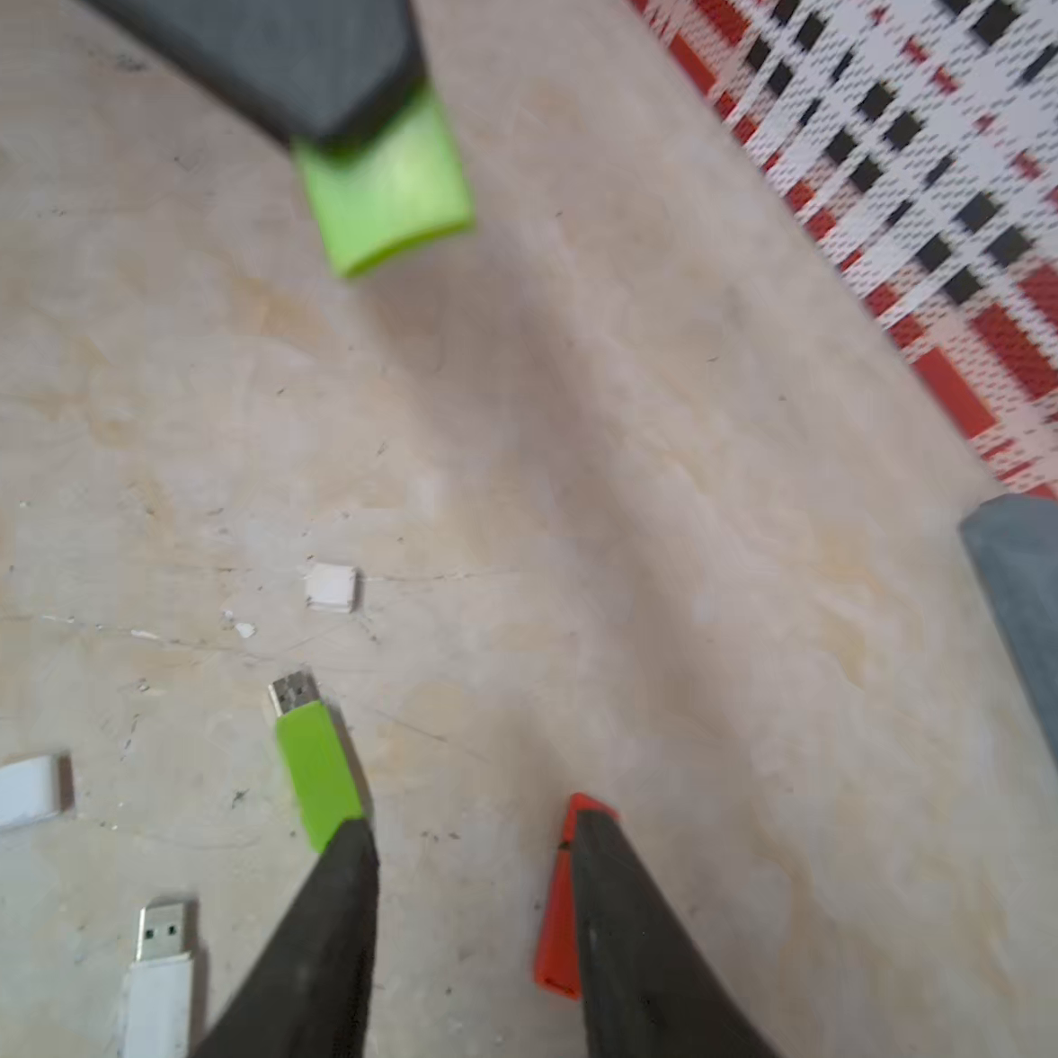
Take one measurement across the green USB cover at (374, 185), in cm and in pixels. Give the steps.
True size: about 1.8 cm
Endpoints: (312, 212), (458, 150)
Apparent size = sqrt((458 - 312)^2 + (212 - 150)^2) = 159 px
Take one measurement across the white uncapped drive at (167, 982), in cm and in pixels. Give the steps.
True size: about 1.8 cm
Endpoints: (127, 979), (194, 985)
Apparent size = sqrt((194 - 127)^2 + (985 - 979)^2) = 67 px
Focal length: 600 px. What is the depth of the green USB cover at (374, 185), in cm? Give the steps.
Depth = focal length * true size / apparent size = 600 * 1.8 / 159 = 6.8 cm
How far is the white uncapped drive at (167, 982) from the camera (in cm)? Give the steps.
Depth = focal length * true size / apparent size = 600 * 1.8 / 67 = 16.1 cm
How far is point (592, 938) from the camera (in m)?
0.081
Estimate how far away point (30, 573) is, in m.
0.209
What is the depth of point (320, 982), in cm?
6.7
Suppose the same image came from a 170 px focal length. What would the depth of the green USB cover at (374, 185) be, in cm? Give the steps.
Depth = focal length * true size / apparent size = 170 * 1.8 / 159 = 1.9 cm
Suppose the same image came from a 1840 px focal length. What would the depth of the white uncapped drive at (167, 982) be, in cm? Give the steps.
Depth = focal length * true size / apparent size = 1840 * 1.8 / 67 = 49.4 cm
